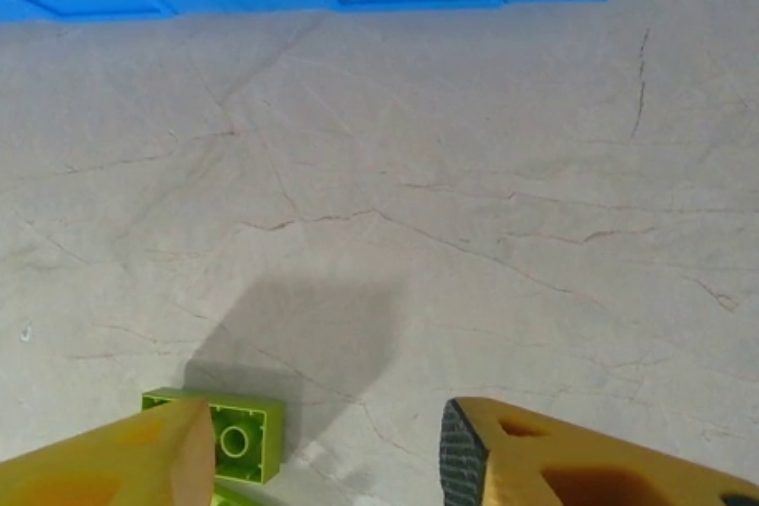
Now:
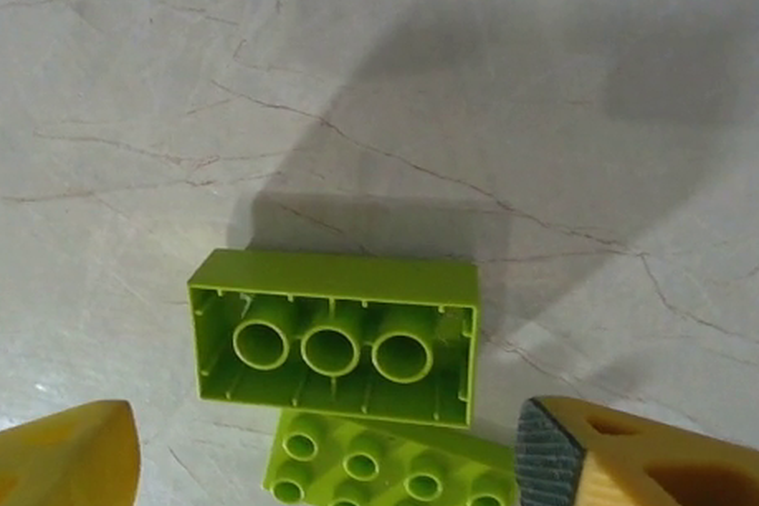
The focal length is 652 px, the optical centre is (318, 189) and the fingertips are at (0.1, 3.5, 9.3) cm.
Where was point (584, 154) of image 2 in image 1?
[334, 348]
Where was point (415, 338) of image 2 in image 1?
[241, 430]
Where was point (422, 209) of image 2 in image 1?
[262, 372]
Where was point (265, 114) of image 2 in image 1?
[195, 320]
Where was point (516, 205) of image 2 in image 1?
[304, 373]
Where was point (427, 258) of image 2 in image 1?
[263, 400]
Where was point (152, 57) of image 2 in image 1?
[151, 289]
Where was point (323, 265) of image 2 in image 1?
[210, 395]
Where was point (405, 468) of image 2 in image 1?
out of view
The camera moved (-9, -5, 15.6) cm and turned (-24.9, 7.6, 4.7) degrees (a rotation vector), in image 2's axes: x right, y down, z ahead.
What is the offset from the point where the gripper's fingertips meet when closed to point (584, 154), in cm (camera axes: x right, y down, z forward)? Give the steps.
In image 1: (334, 348)
Lens distortion: small
Corrected for the turn = (334, 348) rotated by (24.9, -7.6, -4.7) degrees = (247, 62)
Parallax in x = 247 − 584 = -337 px
Pixels from centre = 247 − 318 = -71 px
Depth = (focal length × move right − pixels from centre × move ahead) ÷ parallax = (652 × (-9) − (-71) × 15.6) ÷ (-337) = (-5868 − (-1107.6)) ÷ (-337) = -4760.4 ÷ (-337) = 14.1 cm
Right of the camera = (x − centre x) × depth ÷ focal length = (584 − 318) × 14.1 ÷ 652 = 5.8 cm
Down from the camera = (y − centre y) × depth ÷ focal length = (154 − 189) × 14.1 ÷ 652 = -0.8 cm
Offset = (right, down, depth) − fingertips = (5.8, -0.8, 14.1) − (0.1, 3.5, 9.3) = (5.7, -4.3, 4.8) cm
Between the fingers? no
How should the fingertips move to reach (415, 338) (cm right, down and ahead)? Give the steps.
In image 1: (241, 430)
Lens distortion: small
Corrected for the turn = (241, 430) rotated by (24.9, -7.6, -4.7) degrees = (166, 147)
Parallax in x = 166 − 415 = -249 px
Pixels from centre = 166 − 318 = -152 px
Depth = (focal length × move right − pixels from centre × move ahead) ÷ parallax = (652 × (-9) − (-152) × 15.6) ÷ (-249) = (-5868 − (-2371.2)) ÷ (-249) = -3496.8 ÷ (-249) = 14.0 cm
Right of the camera = (x − centre x) × depth ÷ focal length = (415 − 318) × 14.0 ÷ 652 = 2.1 cm
Down from the camera = (y − centre y) × depth ÷ focal length = (338 − 189) × 14.0 ÷ 652 = 3.2 cm
Offset = (right, down, depth) − fingertips = (2.1, 3.2, 14.0) − (0.1, 3.5, 9.3) = (2.0, -0.3, 4.7) cm
Between the fingers? no
